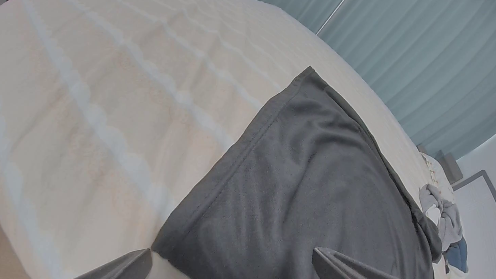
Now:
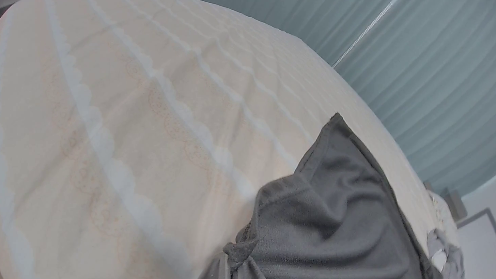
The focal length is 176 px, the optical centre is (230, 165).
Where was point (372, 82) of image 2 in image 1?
[357, 46]
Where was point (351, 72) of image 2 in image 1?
[335, 38]
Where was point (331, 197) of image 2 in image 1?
[298, 135]
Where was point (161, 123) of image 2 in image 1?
[129, 76]
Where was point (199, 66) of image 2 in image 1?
[165, 32]
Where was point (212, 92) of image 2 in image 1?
[177, 51]
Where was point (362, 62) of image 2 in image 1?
[346, 27]
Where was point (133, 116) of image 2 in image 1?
[106, 73]
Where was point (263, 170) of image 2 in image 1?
[224, 108]
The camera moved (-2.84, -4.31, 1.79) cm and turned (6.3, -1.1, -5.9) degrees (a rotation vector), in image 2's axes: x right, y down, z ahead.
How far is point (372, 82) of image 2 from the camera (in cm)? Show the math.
Same point in image 1: (357, 46)
Lens distortion: too large to triangulate
Depth by eye ~ 105.9 cm
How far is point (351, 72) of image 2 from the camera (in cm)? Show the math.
Same point in image 1: (335, 38)
Lens distortion: too large to triangulate
Depth by eye ~ 112.7 cm
